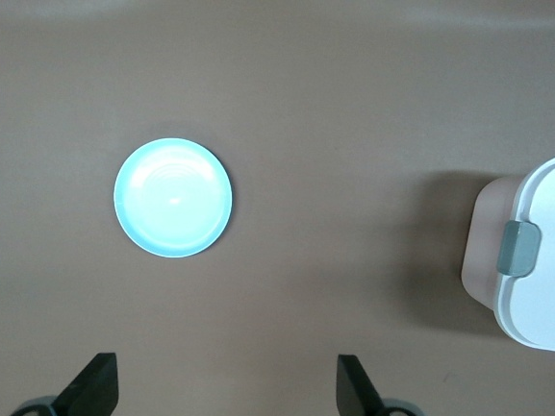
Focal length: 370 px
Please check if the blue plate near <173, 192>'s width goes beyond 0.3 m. No
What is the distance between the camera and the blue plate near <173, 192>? 58.7 cm
